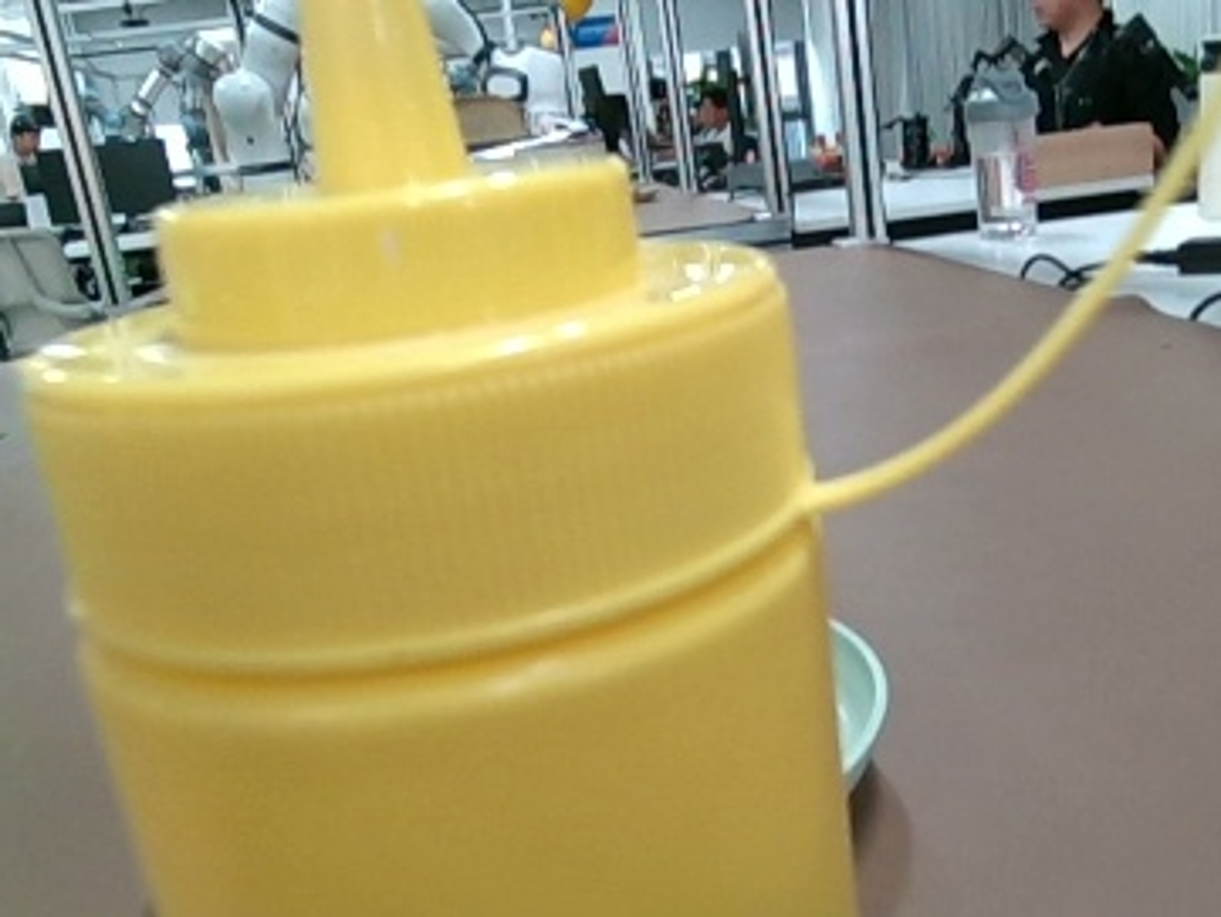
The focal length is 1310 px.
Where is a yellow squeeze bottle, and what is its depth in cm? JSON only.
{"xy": [434, 509], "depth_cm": 8.7}
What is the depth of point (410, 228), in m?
0.087
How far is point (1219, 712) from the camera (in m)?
0.371
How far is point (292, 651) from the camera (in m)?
0.089
